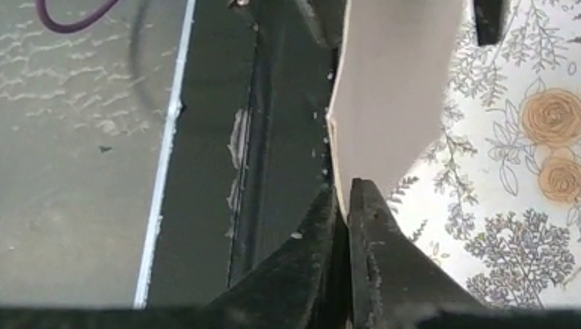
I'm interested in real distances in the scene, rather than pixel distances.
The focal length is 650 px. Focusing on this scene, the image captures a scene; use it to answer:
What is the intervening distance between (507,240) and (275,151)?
16.7 cm

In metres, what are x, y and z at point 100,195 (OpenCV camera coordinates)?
(-0.137, 0.021, 0.494)

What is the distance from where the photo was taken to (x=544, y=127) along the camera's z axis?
0.39 metres

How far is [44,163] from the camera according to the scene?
1.728 ft

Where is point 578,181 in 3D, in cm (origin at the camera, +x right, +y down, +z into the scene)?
(16.9, 1.0, 36.8)

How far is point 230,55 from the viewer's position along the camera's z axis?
49.7 cm

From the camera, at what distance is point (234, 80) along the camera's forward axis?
48.6 centimetres

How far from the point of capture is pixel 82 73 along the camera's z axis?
0.55 m

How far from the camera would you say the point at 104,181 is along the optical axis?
1.631 feet

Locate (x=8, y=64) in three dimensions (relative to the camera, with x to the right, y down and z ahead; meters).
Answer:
(-0.245, -0.089, 0.590)

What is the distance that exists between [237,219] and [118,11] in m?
0.24

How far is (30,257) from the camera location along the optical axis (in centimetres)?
49.6

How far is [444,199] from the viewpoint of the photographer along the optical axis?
39.5 cm

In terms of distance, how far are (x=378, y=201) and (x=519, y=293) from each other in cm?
26.6

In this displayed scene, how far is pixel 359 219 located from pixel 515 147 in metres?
0.30

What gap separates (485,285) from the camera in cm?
36.8
